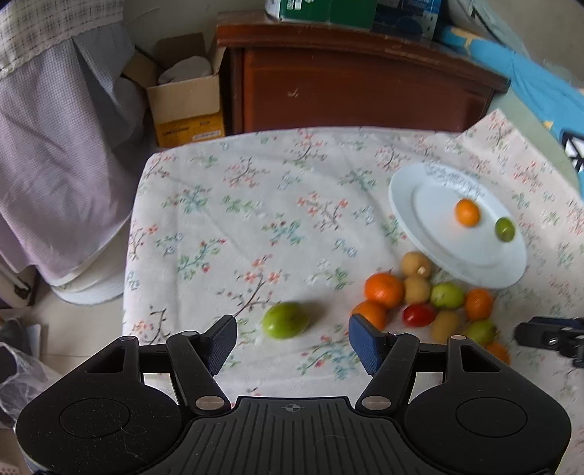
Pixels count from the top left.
(1) i need the depth for point (139, 46)
Tell me briefly.
Solution: Approximately 50.7 cm.
(2) i need the depth for point (320, 260)
Tell me briefly.
Solution: Approximately 25.5 cm.
(3) i need the depth for point (70, 236)
Tell me briefly.
Solution: Approximately 38.3 cm.
(4) i need the depth for point (420, 132)
Tell me briefly.
Solution: Approximately 42.5 cm.
(5) i need the depth for point (195, 192)
Tell me briefly.
Solution: Approximately 30.0 cm.
(6) i need the depth for point (438, 35)
Tell me briefly.
Solution: Approximately 47.1 cm.
(7) Is point (131, 298) nearer than 40 cm to the camera or not?
Solution: Yes.
(8) Distance of point (438, 35) relative to point (70, 236)? Tell me briefly.
Solution: Approximately 86.7 cm.
